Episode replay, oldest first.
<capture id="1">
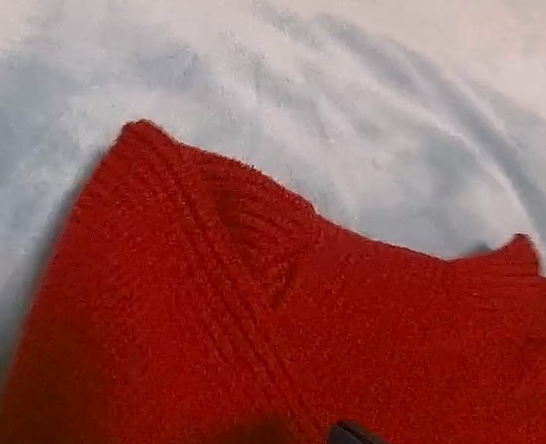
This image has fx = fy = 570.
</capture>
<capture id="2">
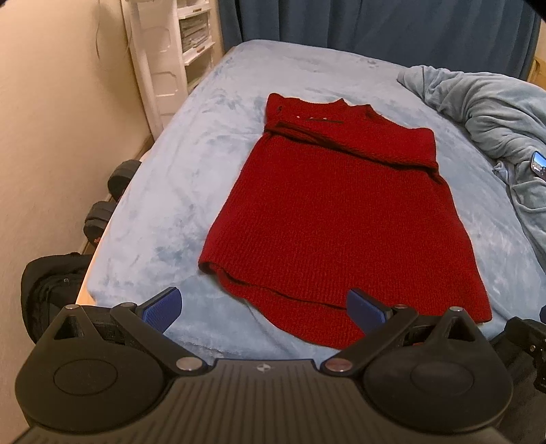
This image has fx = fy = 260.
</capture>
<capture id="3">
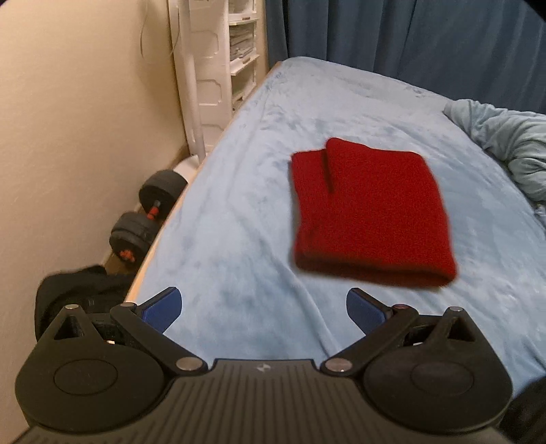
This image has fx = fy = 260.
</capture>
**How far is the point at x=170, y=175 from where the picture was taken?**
0.898 m

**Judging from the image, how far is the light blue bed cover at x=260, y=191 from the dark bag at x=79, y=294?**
0.419 m

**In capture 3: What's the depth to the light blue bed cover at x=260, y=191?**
0.453 m

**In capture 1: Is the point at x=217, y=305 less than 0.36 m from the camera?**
Yes

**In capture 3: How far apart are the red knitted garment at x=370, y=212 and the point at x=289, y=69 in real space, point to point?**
0.989 m

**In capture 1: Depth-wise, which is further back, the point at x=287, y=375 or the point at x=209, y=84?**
The point at x=209, y=84

